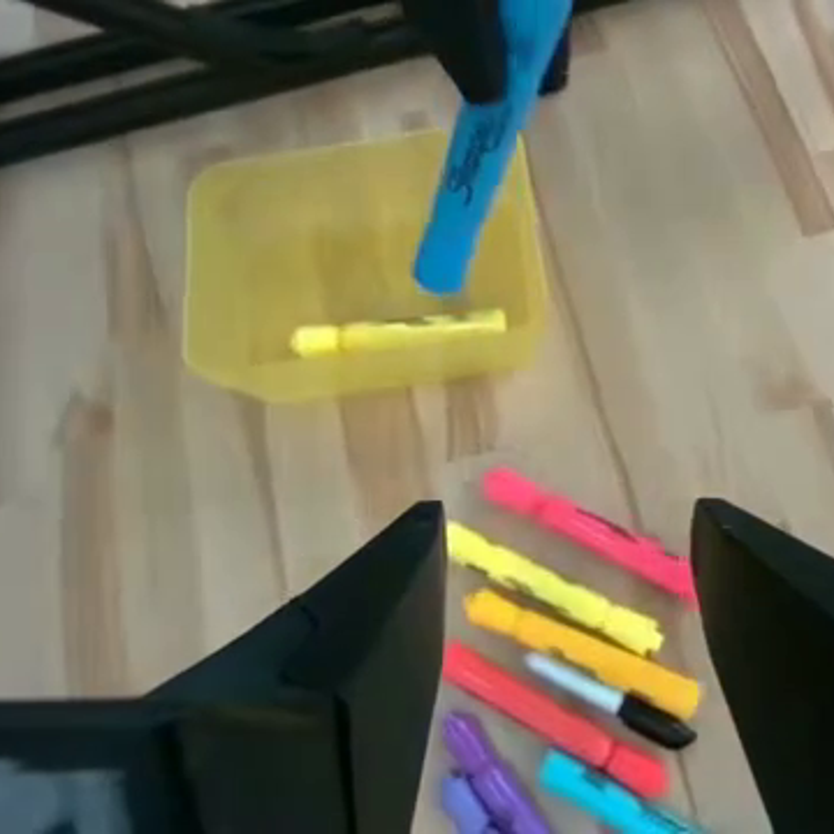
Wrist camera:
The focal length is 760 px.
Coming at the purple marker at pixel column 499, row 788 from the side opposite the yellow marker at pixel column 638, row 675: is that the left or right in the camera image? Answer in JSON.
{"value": "left"}
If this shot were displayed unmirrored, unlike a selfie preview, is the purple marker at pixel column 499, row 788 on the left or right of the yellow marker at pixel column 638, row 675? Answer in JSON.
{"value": "left"}
